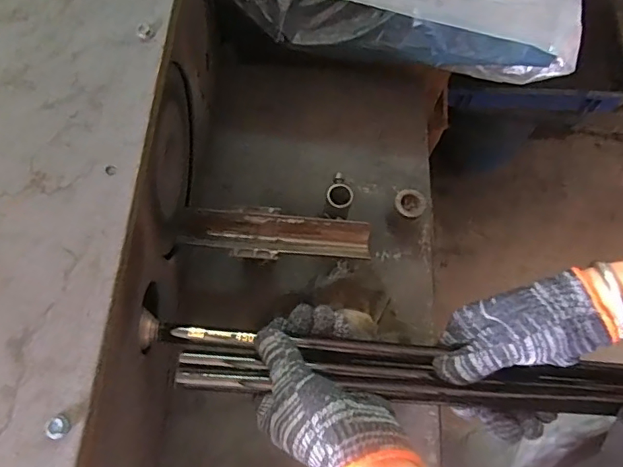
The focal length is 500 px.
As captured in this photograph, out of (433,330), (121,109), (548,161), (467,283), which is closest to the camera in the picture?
(121,109)

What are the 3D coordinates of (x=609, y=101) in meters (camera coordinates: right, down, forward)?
(0.615, -0.273, 1.086)

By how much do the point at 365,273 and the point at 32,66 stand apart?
352 mm

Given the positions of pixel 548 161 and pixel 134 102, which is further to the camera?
pixel 548 161

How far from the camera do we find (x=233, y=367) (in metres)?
0.375

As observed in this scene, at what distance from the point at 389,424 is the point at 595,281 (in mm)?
173

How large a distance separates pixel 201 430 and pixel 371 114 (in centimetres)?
40.0

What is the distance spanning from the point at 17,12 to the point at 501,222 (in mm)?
1349

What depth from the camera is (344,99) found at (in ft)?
2.041

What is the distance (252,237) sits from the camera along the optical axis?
479 mm

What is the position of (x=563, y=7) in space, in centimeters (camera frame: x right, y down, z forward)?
(25.6, -23.1, 53.1)

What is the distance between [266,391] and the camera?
0.361m

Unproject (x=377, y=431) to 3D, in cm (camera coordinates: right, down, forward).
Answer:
(4.2, 12.6, 32.1)

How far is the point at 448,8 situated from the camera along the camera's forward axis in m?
0.509

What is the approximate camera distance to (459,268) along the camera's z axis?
135.1 centimetres

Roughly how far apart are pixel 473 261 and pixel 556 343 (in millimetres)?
1034

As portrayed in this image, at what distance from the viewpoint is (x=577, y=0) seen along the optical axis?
1.751ft

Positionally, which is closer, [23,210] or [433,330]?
[23,210]

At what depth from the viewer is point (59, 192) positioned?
303 mm

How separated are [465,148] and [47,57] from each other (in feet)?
4.239

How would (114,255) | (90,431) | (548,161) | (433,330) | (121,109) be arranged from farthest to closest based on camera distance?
1. (548,161)
2. (433,330)
3. (121,109)
4. (114,255)
5. (90,431)

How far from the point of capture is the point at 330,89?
62.4cm
